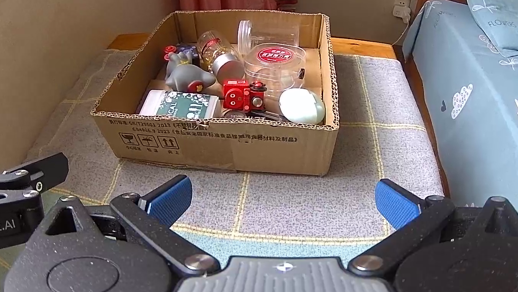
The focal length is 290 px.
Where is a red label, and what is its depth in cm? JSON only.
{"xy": [271, 55], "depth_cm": 36.1}
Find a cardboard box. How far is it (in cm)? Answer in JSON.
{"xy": [256, 145], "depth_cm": 26.4}
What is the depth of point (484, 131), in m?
0.62
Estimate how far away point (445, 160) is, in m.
0.81
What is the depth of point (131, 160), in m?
0.30
